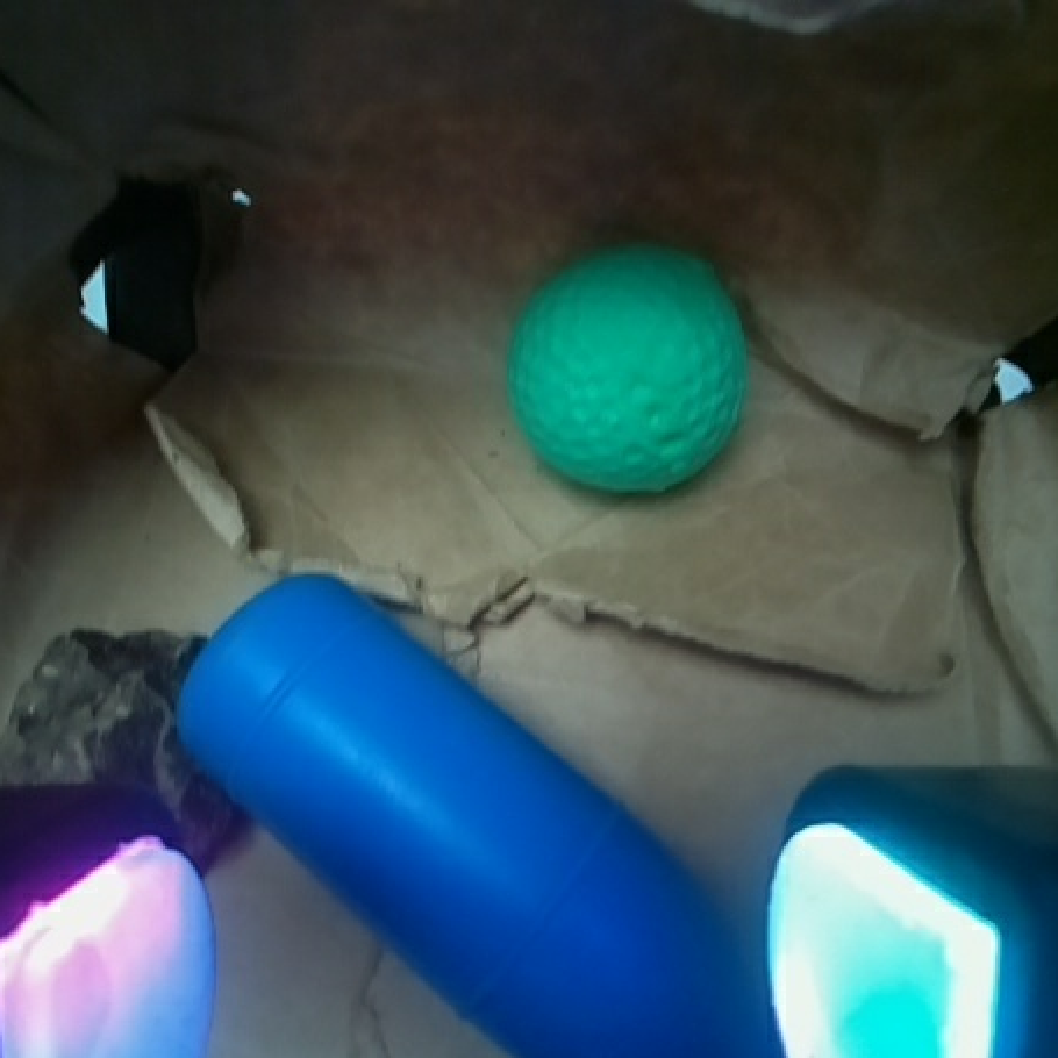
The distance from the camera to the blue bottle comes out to 91 mm.
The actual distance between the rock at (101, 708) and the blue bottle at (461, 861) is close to 54 mm.
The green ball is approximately 38 mm in width.
